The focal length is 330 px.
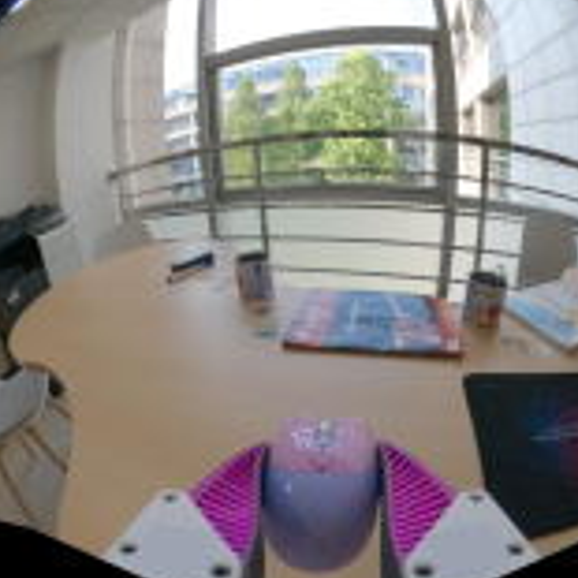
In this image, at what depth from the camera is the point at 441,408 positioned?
0.341m

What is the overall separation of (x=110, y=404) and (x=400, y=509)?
0.452 meters

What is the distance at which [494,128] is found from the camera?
1.475 m

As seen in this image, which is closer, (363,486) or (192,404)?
(363,486)

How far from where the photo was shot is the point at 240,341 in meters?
0.529

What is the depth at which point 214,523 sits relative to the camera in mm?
74

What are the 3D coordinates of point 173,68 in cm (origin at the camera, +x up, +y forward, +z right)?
(187.9, 212.1, -101.4)

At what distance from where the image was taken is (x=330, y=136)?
170.2 centimetres

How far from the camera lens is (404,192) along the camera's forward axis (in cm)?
174.4

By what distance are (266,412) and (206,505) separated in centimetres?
30.1

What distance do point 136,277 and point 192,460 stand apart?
73.0 centimetres

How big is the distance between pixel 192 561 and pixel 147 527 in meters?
0.020

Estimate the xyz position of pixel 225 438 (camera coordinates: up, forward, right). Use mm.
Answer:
(-167, 340, -76)

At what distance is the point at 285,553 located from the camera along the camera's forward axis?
96mm

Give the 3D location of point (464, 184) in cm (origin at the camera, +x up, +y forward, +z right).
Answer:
(61.1, 156.0, 94.7)

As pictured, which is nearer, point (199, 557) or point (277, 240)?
point (199, 557)

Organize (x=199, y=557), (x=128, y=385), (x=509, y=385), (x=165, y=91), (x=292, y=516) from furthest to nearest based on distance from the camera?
1. (x=165, y=91)
2. (x=128, y=385)
3. (x=509, y=385)
4. (x=292, y=516)
5. (x=199, y=557)

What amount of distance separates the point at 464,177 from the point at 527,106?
82.4 centimetres

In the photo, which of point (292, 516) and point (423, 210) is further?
point (423, 210)

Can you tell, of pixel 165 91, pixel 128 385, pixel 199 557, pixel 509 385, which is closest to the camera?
pixel 199 557

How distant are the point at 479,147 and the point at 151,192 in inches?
89.00

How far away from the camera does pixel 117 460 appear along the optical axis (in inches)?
12.14

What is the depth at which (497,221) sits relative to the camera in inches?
60.91
